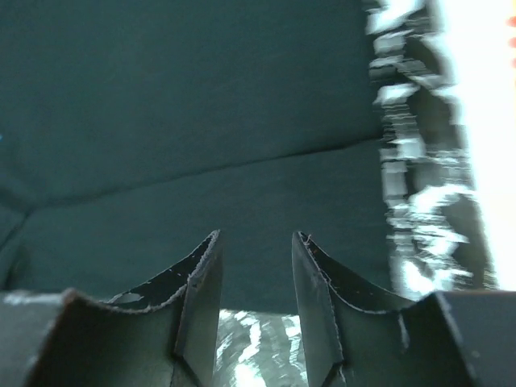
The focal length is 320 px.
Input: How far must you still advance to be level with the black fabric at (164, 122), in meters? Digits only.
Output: 0.164
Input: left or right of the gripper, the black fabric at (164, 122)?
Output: left
